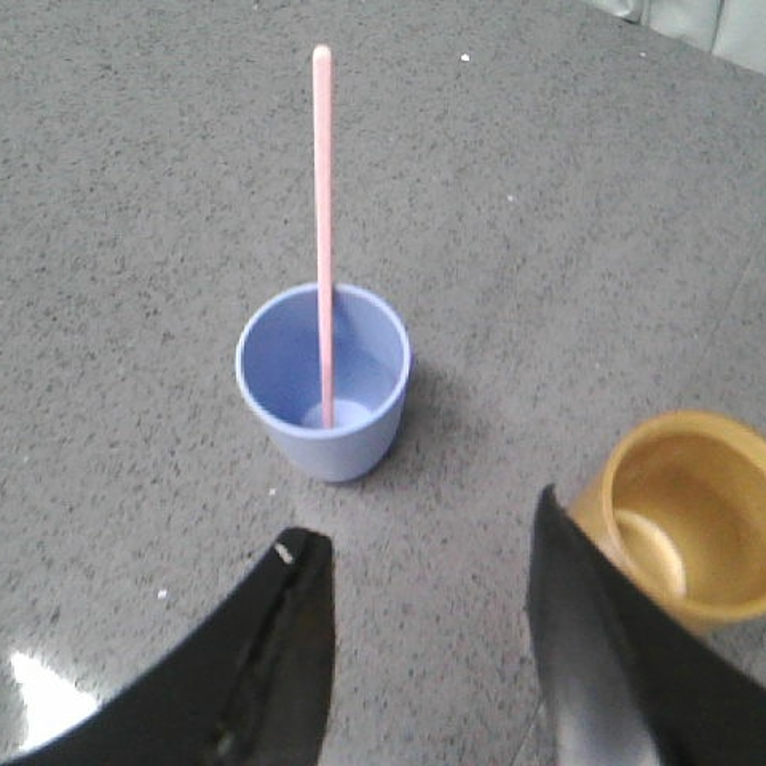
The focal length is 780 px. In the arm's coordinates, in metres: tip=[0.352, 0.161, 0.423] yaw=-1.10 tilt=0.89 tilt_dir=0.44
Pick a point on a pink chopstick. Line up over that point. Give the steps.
Pink chopstick: pixel (327, 75)
Going straight down, the gripper lands at: (418, 750)
Gap right in the image ≈ -0.028 m
Gap up in the image ≈ 0.187 m
Image right, in the arm's axes = (cos(yaw), sin(yaw)) = (cos(-1.10), sin(-1.10)) = (0.454, -0.891)
Image up, in the arm's axes = (-sin(yaw), cos(yaw)) = (0.891, 0.454)
Move = gap right × image right + gap up × image up = -0.028 × (0.454, -0.891) + 0.187 × (0.891, 0.454) = (0.154, 0.110) m
Target = tip + move = (0.352, 0.161) + (0.154, 0.110) = (0.506, 0.271) m
Distance to move = √(0.154² + 0.110²) = 0.189 m
Lined up before the move (within 0.02 m)? 0.189 ≥ 0.02, so no
